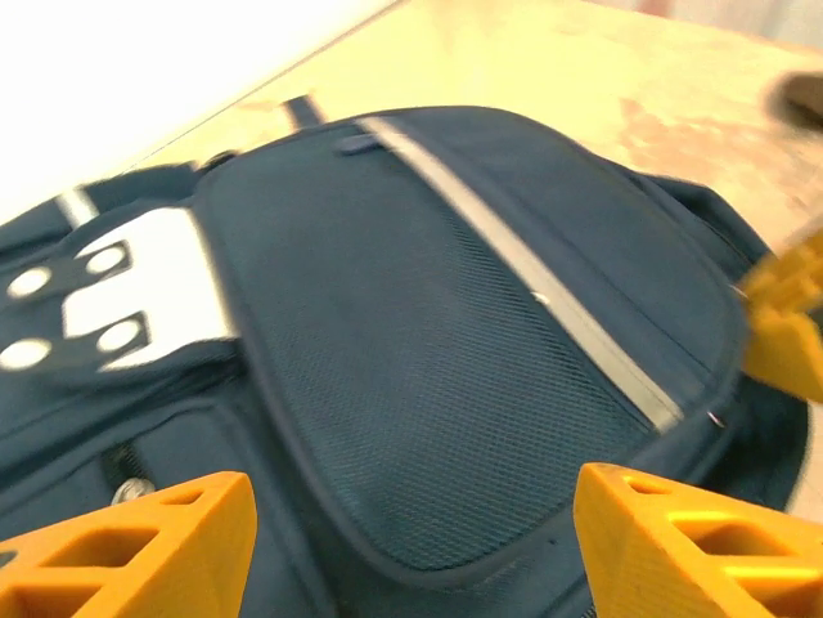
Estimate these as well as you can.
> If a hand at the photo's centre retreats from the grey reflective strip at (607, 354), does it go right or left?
Left
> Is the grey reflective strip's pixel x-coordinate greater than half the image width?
Yes
